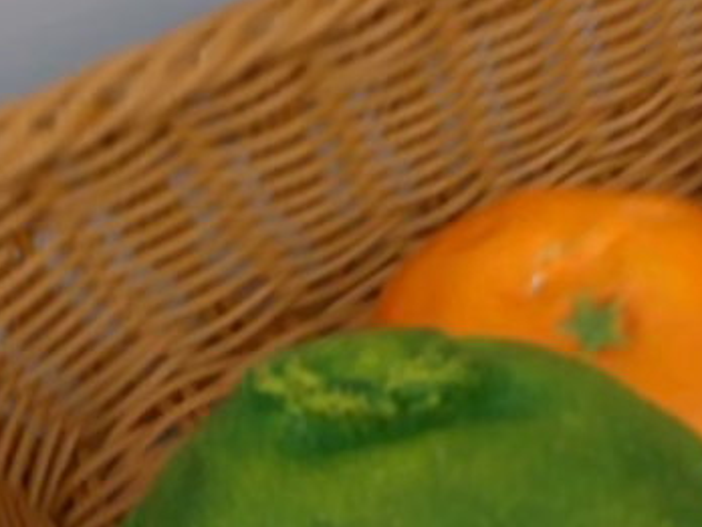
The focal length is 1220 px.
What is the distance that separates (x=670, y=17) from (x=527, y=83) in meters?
0.037

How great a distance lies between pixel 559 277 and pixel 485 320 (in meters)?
0.014

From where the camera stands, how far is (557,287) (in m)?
0.198

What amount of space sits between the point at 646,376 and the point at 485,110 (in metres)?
0.079

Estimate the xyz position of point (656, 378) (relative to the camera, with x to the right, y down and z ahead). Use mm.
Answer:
(47, 18, 188)

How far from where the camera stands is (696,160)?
267 mm

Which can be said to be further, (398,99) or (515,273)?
(398,99)

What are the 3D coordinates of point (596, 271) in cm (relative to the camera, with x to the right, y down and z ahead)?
(4.0, 0.1, 19.8)

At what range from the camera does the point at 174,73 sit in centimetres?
21.0

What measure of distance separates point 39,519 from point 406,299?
3.05 inches

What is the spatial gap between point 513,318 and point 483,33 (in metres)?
0.067

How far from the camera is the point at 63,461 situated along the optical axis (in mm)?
231

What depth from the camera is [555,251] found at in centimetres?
20.1

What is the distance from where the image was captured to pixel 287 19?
0.699 ft

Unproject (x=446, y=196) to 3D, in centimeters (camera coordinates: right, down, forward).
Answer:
(2.0, -1.4, 25.6)

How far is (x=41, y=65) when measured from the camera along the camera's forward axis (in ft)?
0.901

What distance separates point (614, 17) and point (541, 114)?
2.4 cm

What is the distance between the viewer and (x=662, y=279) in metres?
0.195

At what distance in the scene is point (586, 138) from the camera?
0.869 ft
